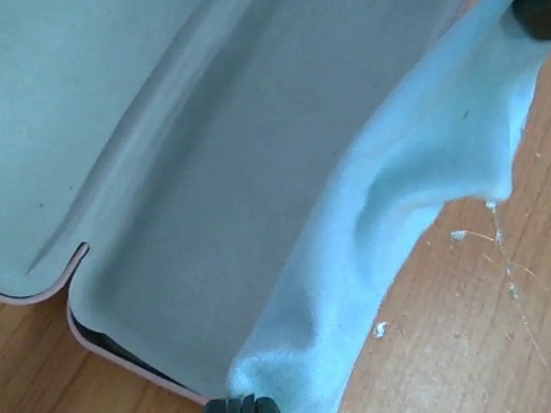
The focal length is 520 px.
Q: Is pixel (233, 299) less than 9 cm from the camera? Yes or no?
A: no
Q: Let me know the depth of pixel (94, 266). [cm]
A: Looks like 13.7 cm.
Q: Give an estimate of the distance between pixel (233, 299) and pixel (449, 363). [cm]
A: Around 8.4 cm, point to point.
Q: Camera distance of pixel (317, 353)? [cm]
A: The camera is 10.0 cm from pixel (317, 353).
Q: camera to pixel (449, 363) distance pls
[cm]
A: That's 17.6 cm.
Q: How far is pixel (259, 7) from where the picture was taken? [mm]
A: The camera is 182 mm from pixel (259, 7).
